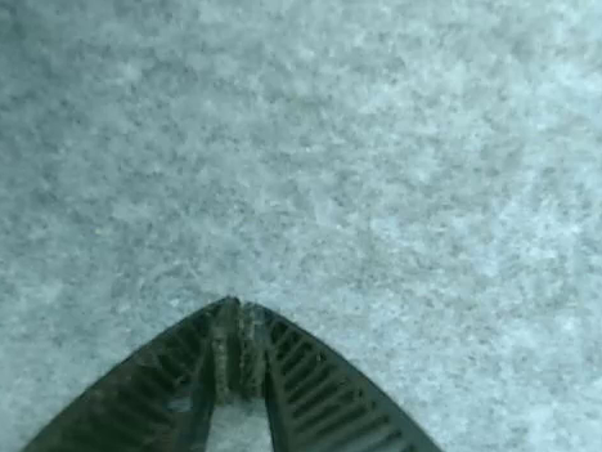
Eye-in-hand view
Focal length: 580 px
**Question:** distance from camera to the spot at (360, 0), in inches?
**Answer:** 4.5

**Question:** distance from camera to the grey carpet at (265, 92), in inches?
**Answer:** 4.5

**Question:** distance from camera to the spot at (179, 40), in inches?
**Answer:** 4.4

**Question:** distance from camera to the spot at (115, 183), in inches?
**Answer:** 4.5

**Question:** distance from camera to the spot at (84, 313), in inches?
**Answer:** 4.5

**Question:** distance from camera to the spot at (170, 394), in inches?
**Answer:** 3.6

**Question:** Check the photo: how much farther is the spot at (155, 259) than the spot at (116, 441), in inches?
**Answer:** 1.3

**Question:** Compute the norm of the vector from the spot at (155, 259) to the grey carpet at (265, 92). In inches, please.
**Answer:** 1.6

